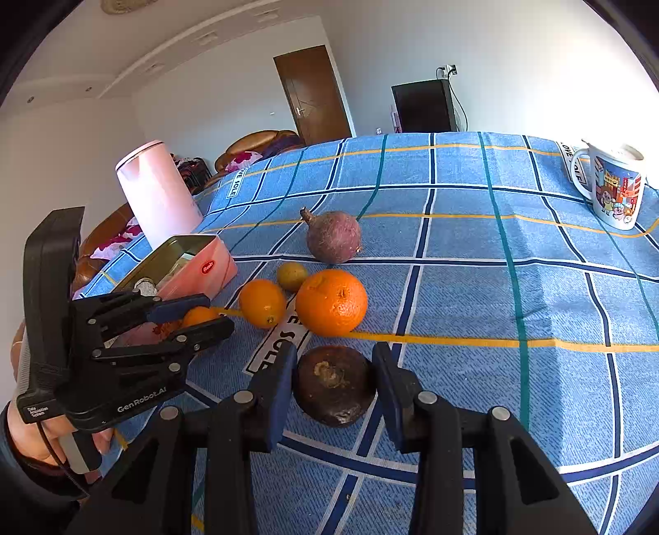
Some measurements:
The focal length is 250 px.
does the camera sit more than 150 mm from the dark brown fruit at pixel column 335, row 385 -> No
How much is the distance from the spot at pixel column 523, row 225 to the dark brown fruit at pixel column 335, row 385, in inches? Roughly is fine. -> 9 in
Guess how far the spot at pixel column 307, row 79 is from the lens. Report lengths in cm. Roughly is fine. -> I'd estimate 316 cm.
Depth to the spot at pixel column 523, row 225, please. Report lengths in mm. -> Depth: 192 mm.
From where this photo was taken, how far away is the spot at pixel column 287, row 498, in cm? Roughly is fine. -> The depth is 9 cm.
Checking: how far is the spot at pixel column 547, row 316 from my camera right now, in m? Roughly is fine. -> The depth is 0.12 m.
